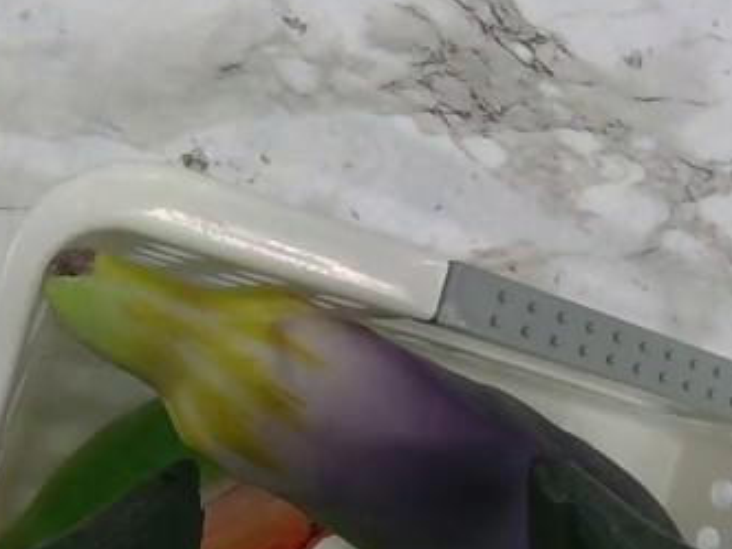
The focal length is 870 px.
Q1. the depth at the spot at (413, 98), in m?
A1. 0.230 m

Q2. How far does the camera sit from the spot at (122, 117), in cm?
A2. 20.5 cm

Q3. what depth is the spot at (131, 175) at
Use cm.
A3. 12.7 cm

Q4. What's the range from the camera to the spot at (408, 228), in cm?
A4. 23.1 cm

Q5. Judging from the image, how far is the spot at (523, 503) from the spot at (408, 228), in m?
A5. 0.102 m

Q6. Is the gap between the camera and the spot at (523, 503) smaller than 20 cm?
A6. yes

